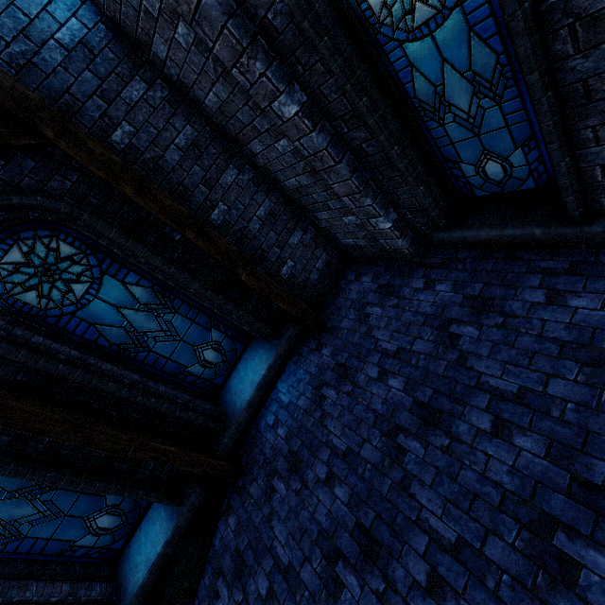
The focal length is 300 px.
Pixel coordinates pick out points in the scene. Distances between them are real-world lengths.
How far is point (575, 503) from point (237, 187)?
17.1 ft

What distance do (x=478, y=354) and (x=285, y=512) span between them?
128 inches

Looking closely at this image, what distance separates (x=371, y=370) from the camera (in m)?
4.35

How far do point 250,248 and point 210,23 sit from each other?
2.78 metres

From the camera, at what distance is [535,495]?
8.27 ft

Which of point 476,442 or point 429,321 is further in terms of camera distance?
point 429,321

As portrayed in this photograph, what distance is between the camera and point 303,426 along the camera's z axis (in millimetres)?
4672

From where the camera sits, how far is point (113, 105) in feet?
12.4

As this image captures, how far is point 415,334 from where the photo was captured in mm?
4152

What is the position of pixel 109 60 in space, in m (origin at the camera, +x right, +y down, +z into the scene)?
(-2.36, -2.96, 3.70)

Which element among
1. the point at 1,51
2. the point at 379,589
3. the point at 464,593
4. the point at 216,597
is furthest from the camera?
the point at 216,597

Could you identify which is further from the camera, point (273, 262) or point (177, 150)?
point (273, 262)

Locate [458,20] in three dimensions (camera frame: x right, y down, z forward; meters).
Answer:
(1.18, -2.13, 2.29)

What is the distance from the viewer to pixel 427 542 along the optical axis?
2857mm

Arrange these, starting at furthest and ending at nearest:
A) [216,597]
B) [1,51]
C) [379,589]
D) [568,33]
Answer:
[216,597] → [1,51] → [379,589] → [568,33]

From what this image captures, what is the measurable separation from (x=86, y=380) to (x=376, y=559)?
3.90 metres

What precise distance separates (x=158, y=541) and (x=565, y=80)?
706 centimetres

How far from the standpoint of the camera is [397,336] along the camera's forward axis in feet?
14.3

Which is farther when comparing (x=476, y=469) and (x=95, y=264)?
(x=95, y=264)

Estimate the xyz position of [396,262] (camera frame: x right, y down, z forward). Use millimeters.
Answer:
(1606, -686, 5164)

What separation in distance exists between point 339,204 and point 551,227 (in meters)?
2.58

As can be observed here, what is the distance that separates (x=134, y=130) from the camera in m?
3.94

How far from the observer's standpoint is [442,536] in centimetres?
280
